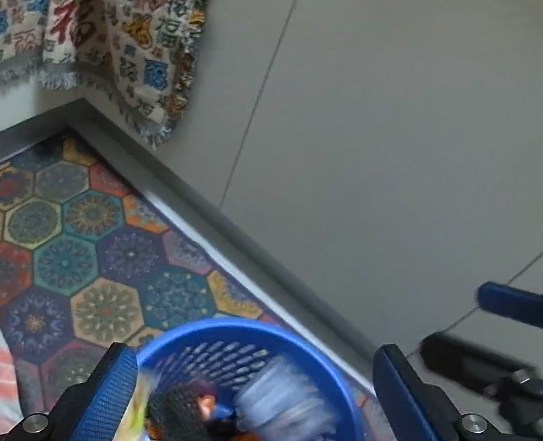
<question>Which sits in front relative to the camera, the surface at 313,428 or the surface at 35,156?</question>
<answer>The surface at 313,428</answer>
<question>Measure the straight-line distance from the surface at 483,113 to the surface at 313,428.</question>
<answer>~405 mm</answer>
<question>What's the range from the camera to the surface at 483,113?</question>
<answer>~338 mm</answer>
